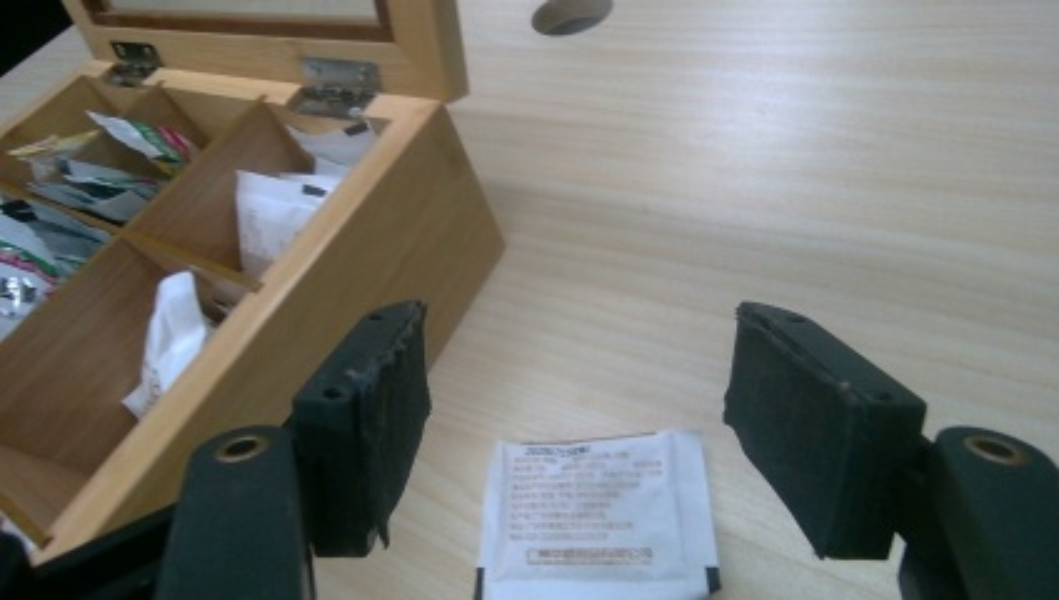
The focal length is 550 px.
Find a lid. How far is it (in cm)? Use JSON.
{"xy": [208, 36], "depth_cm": 21.6}
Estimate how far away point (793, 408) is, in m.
0.080
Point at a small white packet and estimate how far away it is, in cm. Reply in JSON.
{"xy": [598, 523], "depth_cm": 16.2}
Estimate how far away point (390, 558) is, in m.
0.171
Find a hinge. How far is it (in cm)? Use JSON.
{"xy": [343, 81], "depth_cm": 19.2}
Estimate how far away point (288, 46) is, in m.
0.196
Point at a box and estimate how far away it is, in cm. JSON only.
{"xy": [398, 243], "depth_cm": 17.2}
